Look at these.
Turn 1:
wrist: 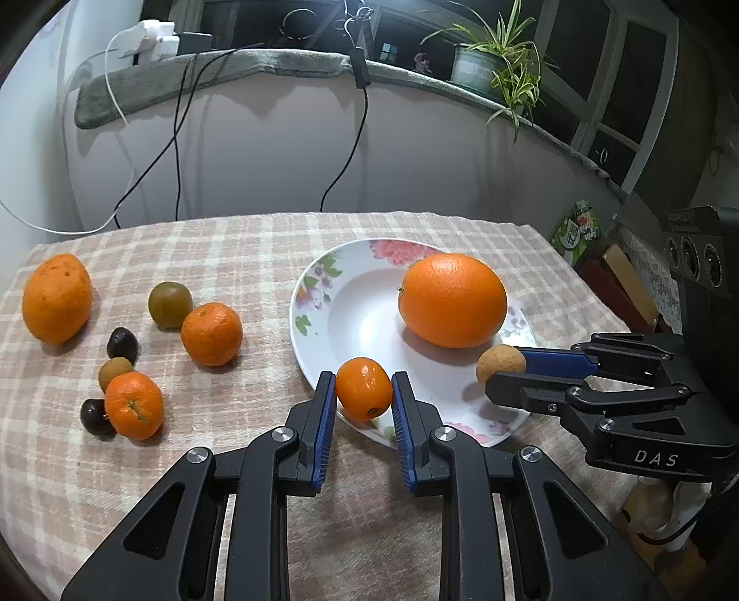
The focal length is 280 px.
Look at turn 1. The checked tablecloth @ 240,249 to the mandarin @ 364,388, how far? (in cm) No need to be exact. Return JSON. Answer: {"value_cm": 19}
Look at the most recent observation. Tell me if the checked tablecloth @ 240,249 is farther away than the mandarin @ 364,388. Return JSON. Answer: {"value": true}
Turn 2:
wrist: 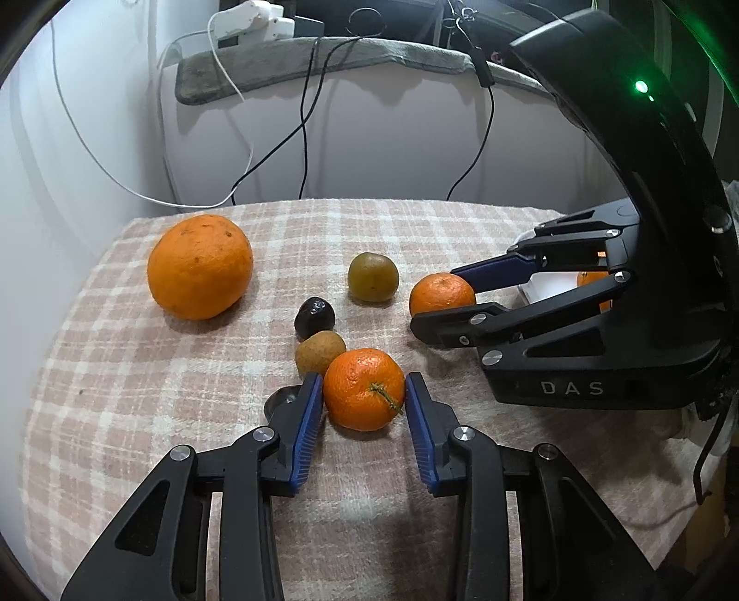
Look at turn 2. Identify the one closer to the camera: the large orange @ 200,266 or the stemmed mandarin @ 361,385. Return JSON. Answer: {"value": "stemmed mandarin"}
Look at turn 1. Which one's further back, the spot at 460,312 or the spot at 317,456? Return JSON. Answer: {"value": "spot at 460,312"}
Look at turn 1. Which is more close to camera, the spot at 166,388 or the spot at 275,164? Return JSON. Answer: {"value": "spot at 166,388"}
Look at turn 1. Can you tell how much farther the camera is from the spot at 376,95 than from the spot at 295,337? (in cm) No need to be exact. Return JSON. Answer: {"value_cm": 20}
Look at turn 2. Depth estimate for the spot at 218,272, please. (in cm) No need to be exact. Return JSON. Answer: {"value_cm": 14}
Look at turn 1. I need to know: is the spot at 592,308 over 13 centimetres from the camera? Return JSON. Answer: {"value": true}
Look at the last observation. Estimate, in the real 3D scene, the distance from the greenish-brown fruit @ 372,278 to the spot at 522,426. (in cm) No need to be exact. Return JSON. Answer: {"value_cm": 12}
